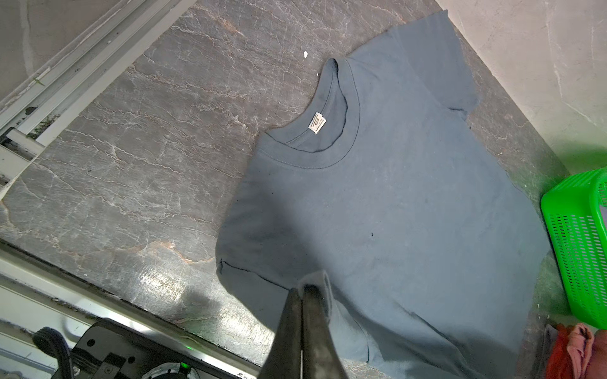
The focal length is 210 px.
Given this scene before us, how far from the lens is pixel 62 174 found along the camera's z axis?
218 mm

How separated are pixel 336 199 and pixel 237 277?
0.563 feet

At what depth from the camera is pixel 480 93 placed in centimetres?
48.5

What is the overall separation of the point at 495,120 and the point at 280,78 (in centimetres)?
51.7

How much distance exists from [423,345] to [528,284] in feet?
1.095

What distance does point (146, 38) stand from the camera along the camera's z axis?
0.845ft

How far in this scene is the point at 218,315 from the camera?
0.840 ft

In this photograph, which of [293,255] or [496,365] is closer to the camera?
[293,255]

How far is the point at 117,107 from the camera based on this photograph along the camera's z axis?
0.789 ft

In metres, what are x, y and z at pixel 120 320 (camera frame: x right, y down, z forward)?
(-0.190, 0.135, 0.220)

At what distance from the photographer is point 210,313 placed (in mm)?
253

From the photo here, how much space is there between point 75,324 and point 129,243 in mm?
78

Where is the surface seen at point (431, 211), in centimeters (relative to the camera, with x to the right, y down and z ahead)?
(23.7, 5.3, 39.4)

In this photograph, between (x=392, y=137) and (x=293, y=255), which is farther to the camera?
(x=392, y=137)

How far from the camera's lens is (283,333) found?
6.6 centimetres

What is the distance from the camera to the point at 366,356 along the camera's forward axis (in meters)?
0.317

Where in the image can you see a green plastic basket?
(574, 230)

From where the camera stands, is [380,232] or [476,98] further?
[476,98]
